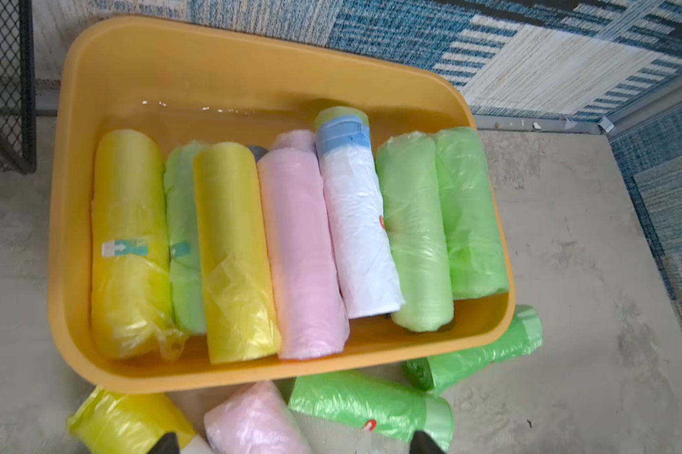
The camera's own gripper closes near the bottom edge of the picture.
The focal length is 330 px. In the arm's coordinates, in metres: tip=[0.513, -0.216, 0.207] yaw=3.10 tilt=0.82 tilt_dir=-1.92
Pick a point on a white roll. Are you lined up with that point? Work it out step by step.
White roll: pixel (355, 219)
Where the gripper would land if it went straight down: (233, 402)
Offset right in the image ≈ 0.073 m
Offset up in the image ≈ 0.116 m
Image right, in the arm's axes = (cos(yaw), sin(yaw)) = (cos(3.10), sin(3.10)) = (-0.999, 0.042)
Image up, in the arm's axes = (-sin(yaw), cos(yaw)) = (-0.042, -0.999)
Move = offset right × image right + offset up × image up = 0.073 × (-0.999, 0.042) + 0.116 × (-0.042, -0.999) = (-0.078, -0.113) m
New position = tip + move = (0.513, -0.216) + (-0.078, -0.113) = (0.435, -0.329) m
Length of the move = √((-0.078)² + (-0.113)²) = 0.137 m
Lined up (within 0.02 m)? 0.137 ≥ 0.02, so no
